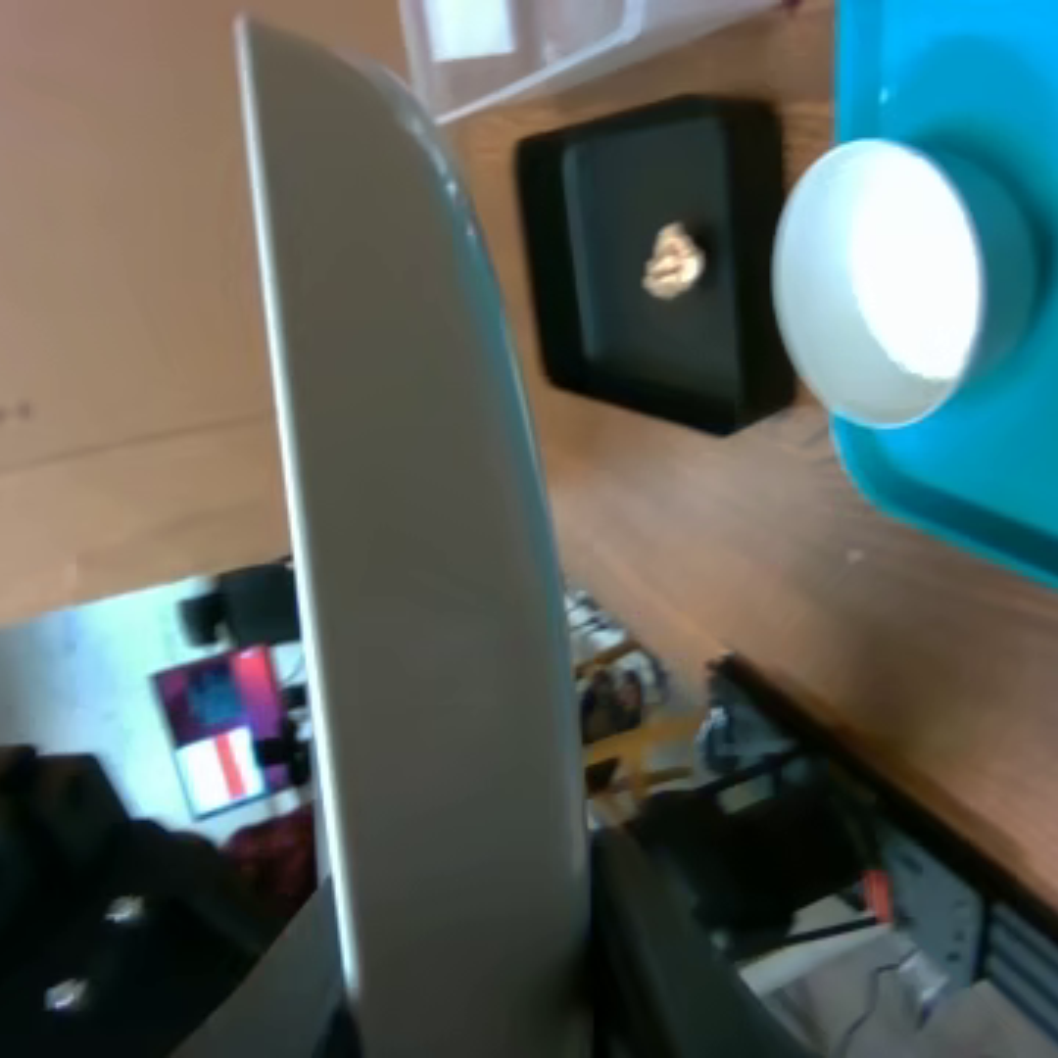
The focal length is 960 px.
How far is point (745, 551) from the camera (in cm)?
63.2
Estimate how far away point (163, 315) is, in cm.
85.1
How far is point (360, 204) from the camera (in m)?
0.076
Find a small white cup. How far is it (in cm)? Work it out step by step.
Pixel: (900, 239)
Opposite edges: (792, 356), (997, 184)
Size in the image = sqrt((997 - 792)^2 + (356 - 184)^2) = 268 px
Physical size: about 11.8 cm
Depth = focal length * physical size / size in the image = 960 * 11.8 / 268 = 42.3 cm
